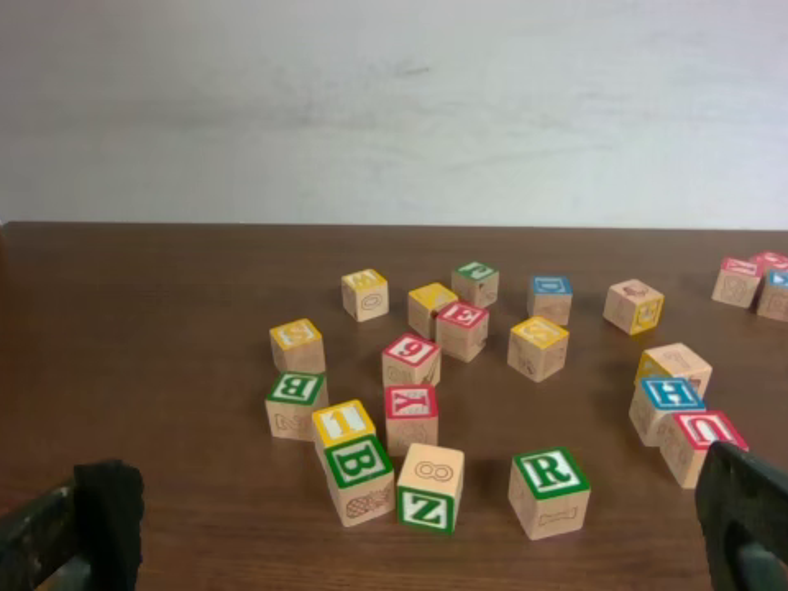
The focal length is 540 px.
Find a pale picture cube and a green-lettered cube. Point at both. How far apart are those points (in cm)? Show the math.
Pale picture cube: at (363, 286), depth ≈ 45.4 cm
Green-lettered cube: at (297, 394), depth ≈ 33.0 cm
Difference across the image ≈ 7.6 cm
Depth difference = 45.4 - 33.0 = 12.4 cm
Total distance = sqrt(difference across the image^2 + depth difference^2) = sqrt(7.6^2 + 12.4^2) = 14.5 cm
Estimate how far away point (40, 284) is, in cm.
52.9
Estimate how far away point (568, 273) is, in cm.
52.0
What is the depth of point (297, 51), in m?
0.539
